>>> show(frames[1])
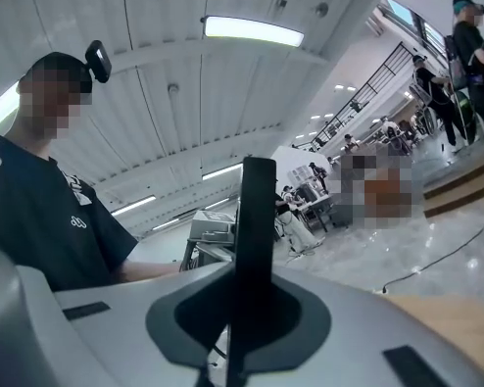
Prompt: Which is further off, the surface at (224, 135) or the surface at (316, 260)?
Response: the surface at (224, 135)

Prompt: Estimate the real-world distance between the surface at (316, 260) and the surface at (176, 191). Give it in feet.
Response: approximately 12.7 ft

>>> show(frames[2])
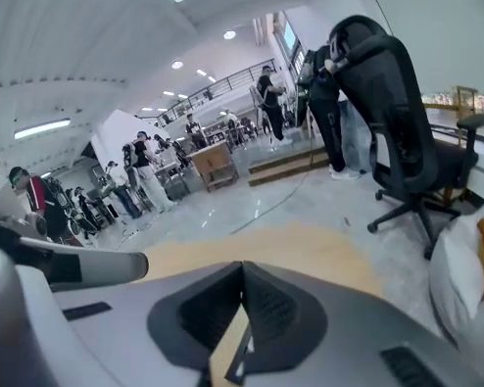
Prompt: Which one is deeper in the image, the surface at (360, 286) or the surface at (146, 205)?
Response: the surface at (146, 205)

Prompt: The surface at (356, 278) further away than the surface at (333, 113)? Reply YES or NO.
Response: NO

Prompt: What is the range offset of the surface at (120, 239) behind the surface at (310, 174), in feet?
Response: approximately 1.4 ft

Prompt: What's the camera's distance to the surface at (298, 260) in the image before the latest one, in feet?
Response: approximately 8.4 ft

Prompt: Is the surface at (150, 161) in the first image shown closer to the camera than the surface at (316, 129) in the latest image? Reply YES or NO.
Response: NO

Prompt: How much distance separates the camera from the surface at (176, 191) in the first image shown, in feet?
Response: approximately 13.6 ft

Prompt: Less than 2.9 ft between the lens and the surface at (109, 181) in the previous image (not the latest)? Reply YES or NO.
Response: NO

